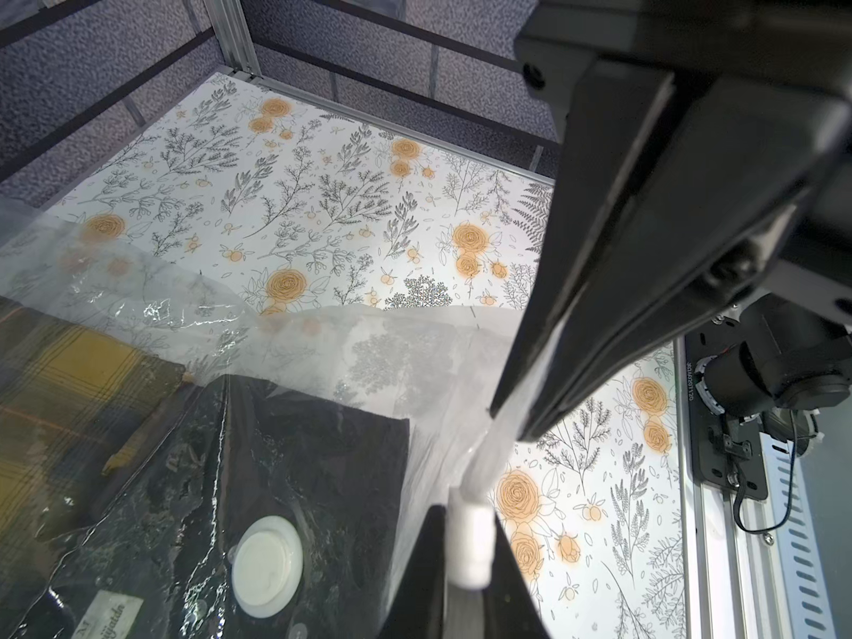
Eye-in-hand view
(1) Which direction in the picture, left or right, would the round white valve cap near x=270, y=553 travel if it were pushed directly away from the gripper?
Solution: Left
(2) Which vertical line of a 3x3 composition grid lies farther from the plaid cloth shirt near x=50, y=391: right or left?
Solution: Right
